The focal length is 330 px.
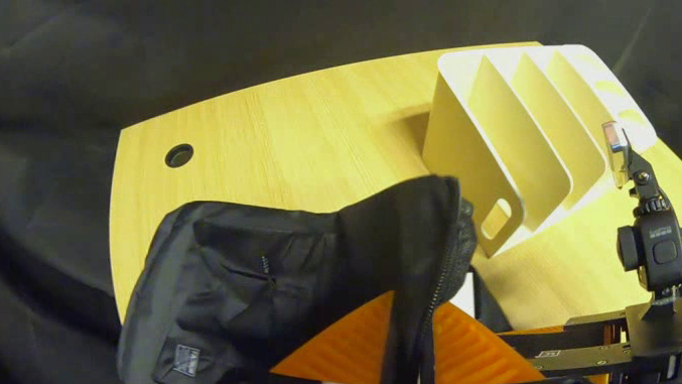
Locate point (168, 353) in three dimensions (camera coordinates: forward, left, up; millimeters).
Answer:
(276, 202, -198)

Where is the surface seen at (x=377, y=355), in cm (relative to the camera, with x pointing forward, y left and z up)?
(9.1, -0.9, -6.0)

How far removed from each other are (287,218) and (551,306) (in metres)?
0.37

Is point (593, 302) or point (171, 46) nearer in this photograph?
point (593, 302)

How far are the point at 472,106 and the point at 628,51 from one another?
0.94 metres

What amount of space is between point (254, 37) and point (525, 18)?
642 millimetres

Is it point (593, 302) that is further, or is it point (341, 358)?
point (593, 302)

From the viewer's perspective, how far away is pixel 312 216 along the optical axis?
36.0 centimetres

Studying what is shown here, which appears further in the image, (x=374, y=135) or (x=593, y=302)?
(x=374, y=135)

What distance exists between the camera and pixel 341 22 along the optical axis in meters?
0.54

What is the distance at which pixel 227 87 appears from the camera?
0.62 metres

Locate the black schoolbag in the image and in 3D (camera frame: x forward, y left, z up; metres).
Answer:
(252,280), at (0.341, 0.102, -0.111)

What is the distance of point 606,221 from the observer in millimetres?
405

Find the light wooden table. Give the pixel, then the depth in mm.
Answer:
(272, 128), 573 mm

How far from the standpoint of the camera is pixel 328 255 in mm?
341

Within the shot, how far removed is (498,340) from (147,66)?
649mm

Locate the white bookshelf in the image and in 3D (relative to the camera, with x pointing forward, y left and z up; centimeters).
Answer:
(524, 128), at (35.2, -22.9, 9.1)

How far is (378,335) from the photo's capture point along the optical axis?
0.342 feet

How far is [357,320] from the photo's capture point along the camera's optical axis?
0.12 meters

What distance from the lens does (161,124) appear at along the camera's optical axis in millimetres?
613
